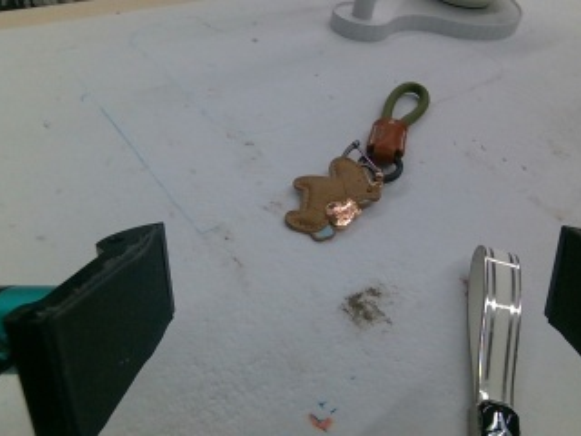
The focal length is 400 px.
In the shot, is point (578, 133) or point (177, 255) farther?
point (578, 133)

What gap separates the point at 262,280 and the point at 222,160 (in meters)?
0.086

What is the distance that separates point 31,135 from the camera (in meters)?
0.237

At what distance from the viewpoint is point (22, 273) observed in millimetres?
177

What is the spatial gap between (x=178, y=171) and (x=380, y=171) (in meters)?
0.115

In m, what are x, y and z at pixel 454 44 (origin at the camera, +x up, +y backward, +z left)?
(0.174, -0.383, -0.165)

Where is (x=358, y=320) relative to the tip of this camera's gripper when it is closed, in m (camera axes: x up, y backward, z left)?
(-0.038, -0.061, -0.012)

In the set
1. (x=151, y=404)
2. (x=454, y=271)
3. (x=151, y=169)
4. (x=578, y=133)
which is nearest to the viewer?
(x=151, y=404)

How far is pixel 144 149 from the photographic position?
23.6 centimetres

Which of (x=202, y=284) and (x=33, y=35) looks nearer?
(x=202, y=284)

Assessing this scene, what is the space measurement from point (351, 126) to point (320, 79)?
6.2cm

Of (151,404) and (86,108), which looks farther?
(86,108)

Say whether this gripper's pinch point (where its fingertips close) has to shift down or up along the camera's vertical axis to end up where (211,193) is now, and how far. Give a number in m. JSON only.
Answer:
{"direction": "up", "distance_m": 0.021}

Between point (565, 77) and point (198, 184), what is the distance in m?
0.367

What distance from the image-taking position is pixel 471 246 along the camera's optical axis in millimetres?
208

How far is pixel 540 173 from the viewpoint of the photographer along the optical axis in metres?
0.256

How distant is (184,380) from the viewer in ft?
0.499

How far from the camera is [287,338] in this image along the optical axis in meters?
0.166

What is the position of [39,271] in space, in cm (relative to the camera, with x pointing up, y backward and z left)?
(-2.3, -17.8, 10.8)

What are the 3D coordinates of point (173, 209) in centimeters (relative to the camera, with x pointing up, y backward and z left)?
(0.4, -20.7, 5.9)

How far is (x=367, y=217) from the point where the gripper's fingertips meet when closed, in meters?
0.106

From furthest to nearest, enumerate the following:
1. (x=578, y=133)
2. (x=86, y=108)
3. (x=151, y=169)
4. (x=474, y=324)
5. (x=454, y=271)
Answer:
(x=578, y=133) > (x=86, y=108) > (x=151, y=169) > (x=454, y=271) > (x=474, y=324)

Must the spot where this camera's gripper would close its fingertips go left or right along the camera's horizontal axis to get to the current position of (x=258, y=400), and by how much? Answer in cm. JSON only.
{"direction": "left", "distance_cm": 3.0}

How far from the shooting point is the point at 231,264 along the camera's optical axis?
0.617 ft

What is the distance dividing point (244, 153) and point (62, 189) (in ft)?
0.319

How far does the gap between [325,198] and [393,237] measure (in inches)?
1.63

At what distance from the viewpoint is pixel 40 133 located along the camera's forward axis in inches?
9.38
